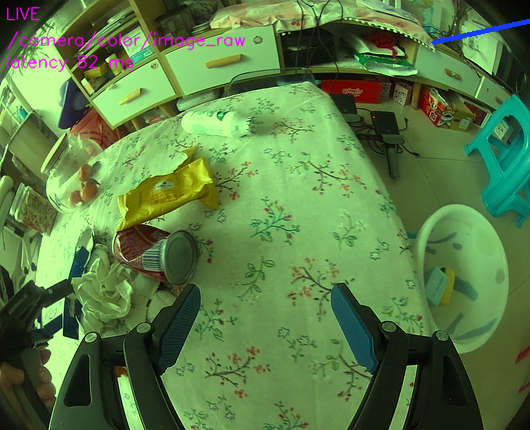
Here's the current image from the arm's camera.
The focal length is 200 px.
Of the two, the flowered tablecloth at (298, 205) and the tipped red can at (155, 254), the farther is the flowered tablecloth.
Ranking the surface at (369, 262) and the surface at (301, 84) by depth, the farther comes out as the surface at (301, 84).
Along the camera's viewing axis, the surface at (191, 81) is 21 inches out.
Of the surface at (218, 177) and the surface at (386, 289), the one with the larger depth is the surface at (218, 177).
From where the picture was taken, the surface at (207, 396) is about 6 inches away.
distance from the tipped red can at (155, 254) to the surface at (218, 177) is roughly 5 inches
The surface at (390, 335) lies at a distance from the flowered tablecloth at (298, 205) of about 6 inches.
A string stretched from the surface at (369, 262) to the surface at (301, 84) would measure 12 inches.
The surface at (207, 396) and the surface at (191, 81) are 33 inches apart.
